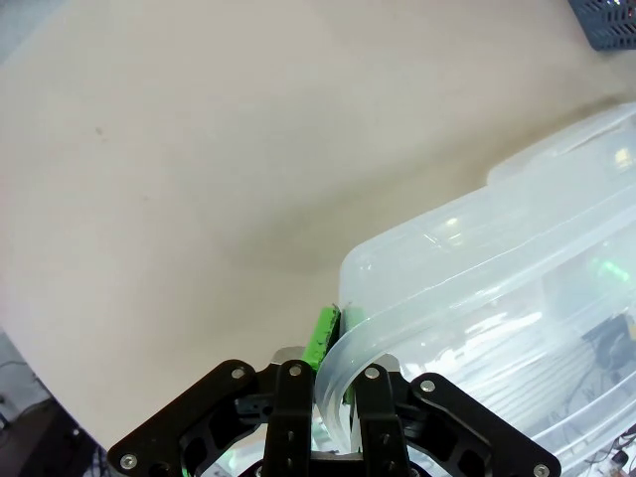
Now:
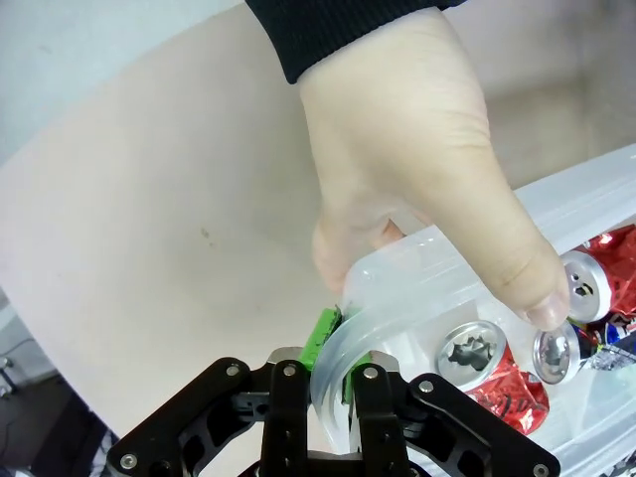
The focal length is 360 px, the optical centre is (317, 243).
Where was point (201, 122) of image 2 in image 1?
[97, 43]
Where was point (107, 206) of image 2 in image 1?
[31, 128]
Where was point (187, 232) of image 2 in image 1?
[86, 134]
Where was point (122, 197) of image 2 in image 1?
[41, 117]
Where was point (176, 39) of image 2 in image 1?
out of view
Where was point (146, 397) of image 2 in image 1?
[66, 332]
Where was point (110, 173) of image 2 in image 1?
[34, 99]
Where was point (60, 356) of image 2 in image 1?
out of view
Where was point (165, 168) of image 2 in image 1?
[71, 84]
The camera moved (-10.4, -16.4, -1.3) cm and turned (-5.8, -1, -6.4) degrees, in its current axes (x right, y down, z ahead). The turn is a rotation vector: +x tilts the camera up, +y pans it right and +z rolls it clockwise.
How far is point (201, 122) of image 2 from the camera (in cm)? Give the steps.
In image 1: (97, 43)
Lens distortion: too large to triangulate
Estimated depth ≈ 28.1 cm
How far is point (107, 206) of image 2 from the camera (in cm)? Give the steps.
In image 1: (31, 128)
Lens distortion: too large to triangulate
Estimated depth ≈ 30.7 cm
